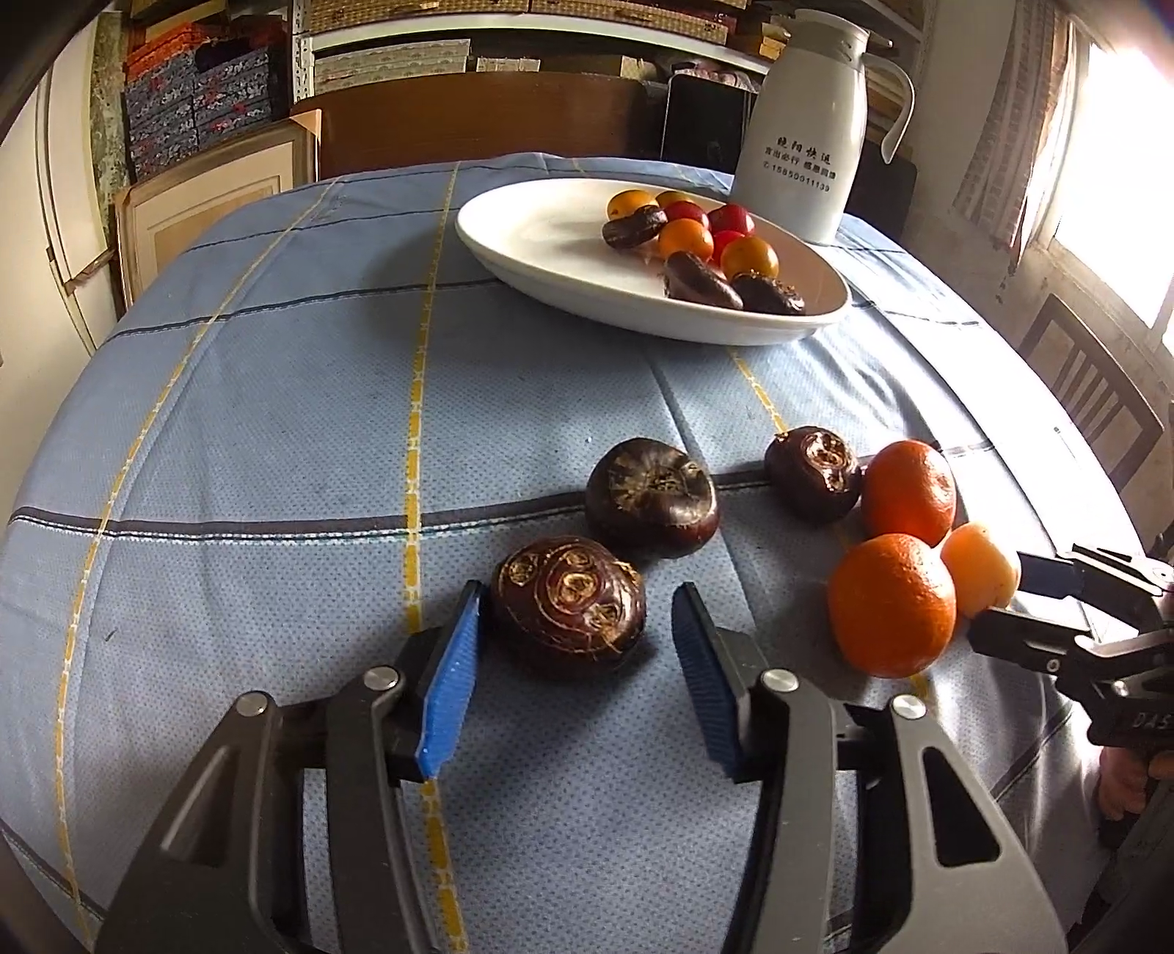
the large dark chestnut seen at 650,498 how wide -> I'd put it at 4.0 cm.
What's the depth of the blue checked cloth seen at 205,538 in this frame? -> That's 12.4 cm.
Figure out whether the white jug seen at 805,137 or the large dark chestnut seen at 650,498 is nearer the camera. -> Should be the large dark chestnut.
What's the z-distance of the white plate seen at 536,233 from the camera? -> The depth is 28.1 cm.
